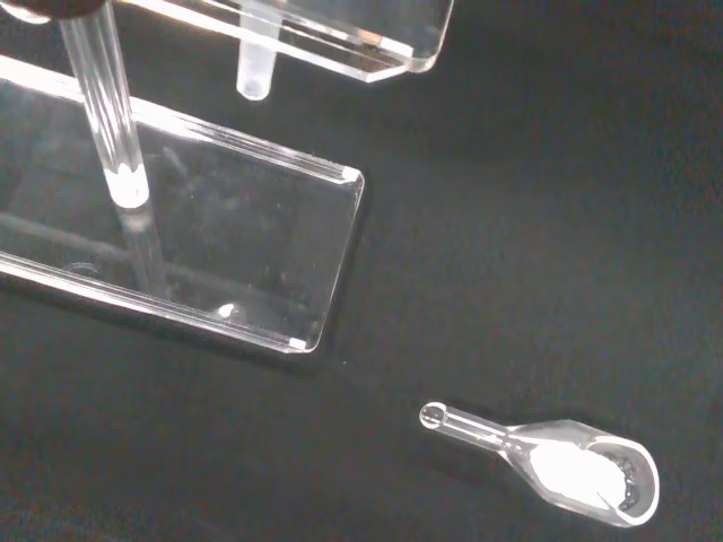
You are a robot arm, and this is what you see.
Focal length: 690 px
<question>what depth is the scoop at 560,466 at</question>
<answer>29.8 centimeters</answer>
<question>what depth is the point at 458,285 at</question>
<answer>32.6 centimeters</answer>
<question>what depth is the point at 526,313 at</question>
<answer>32.7 centimeters</answer>
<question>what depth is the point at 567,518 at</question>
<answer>29.5 centimeters</answer>
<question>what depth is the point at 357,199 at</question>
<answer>33.0 centimeters</answer>
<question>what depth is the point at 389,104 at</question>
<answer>35.7 centimeters</answer>
